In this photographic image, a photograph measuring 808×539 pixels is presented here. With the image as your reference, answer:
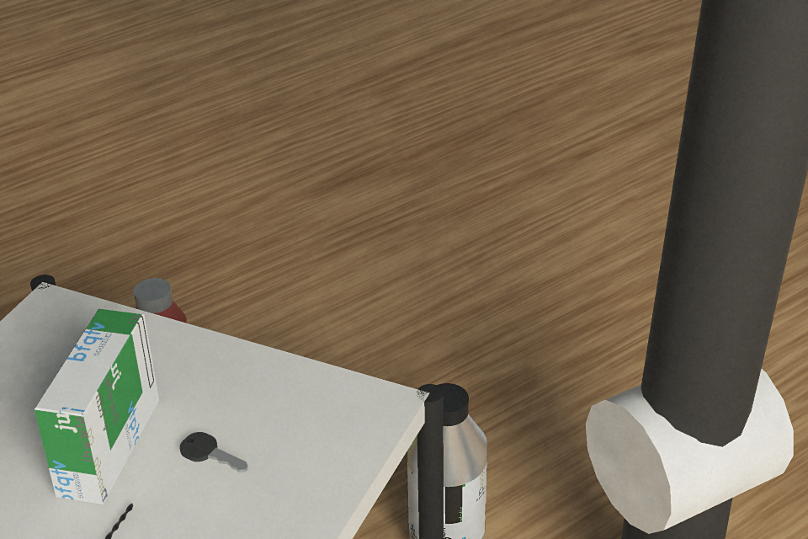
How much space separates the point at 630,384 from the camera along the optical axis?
45.43 inches

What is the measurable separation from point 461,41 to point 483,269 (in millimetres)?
468

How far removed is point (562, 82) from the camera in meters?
1.58

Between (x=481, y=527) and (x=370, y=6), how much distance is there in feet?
3.04

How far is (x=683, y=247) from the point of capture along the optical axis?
28.40 inches

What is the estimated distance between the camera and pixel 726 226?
27.43 inches

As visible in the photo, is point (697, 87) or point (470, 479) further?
point (470, 479)

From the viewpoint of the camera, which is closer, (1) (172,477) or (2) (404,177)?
(1) (172,477)

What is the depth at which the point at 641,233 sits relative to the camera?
1330mm

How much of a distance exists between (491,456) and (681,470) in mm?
314

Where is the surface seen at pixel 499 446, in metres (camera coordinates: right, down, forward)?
(0.078, 0.145, 1.097)

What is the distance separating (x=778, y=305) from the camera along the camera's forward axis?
1236 mm

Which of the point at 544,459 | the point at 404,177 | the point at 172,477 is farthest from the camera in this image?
the point at 404,177

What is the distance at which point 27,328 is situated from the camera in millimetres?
892

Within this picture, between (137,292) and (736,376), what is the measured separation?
0.52 metres

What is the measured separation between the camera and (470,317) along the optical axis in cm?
123.1

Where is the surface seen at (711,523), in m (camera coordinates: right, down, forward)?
(0.193, 0.160, 0.845)
